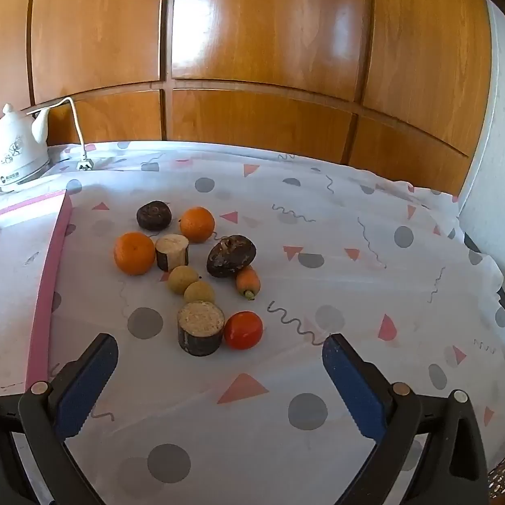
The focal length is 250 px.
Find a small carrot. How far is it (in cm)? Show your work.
Position in the image: (248, 284)
Opposite edges: (239, 272), (257, 294)
Size in pixels = √((257 - 239)² + (294 - 272)²) = 28 px
Real size ≈ 2.5 cm
Distance from the camera = focal length × real size / size in pixels = 250 × 2.5 / 28 = 22.3 cm
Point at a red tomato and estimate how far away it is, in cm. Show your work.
Position in the image: (244, 328)
Opposite edges: (224, 330), (262, 330)
Size in pixels = 262 - 224 = 38 px
Real size ≈ 2.8 cm
Distance from the camera = focal length × real size / size in pixels = 250 × 2.8 / 38 = 18.4 cm
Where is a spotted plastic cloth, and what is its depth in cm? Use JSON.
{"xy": [365, 257], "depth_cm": 27.8}
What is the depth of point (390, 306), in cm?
21.9
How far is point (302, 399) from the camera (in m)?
0.152
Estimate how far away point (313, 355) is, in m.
0.180
